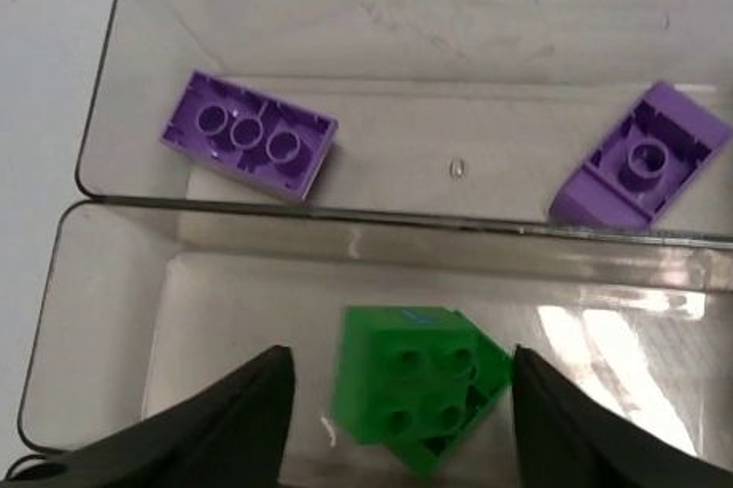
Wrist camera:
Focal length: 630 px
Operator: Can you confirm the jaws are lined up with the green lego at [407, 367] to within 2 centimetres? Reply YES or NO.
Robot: NO
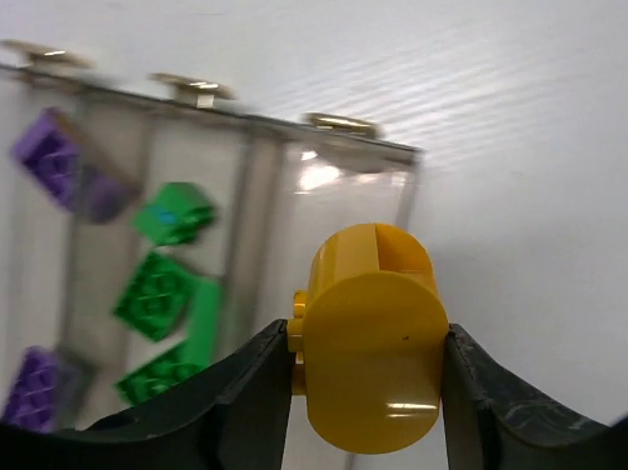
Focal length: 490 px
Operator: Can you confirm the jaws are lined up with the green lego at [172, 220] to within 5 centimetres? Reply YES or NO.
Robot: NO
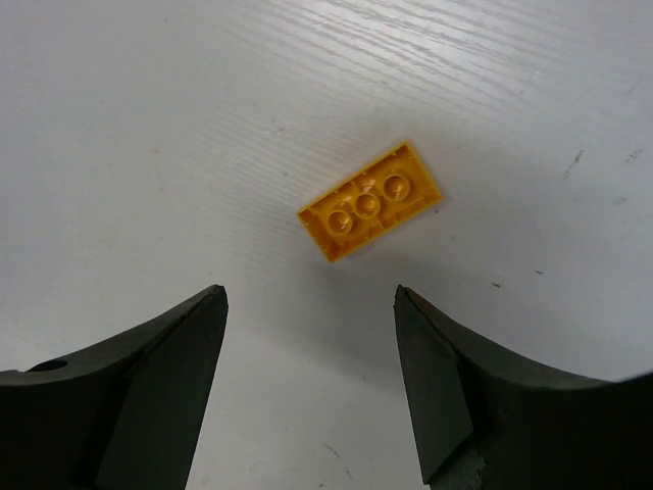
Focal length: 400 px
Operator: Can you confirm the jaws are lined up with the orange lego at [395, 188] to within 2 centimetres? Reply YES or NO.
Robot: NO
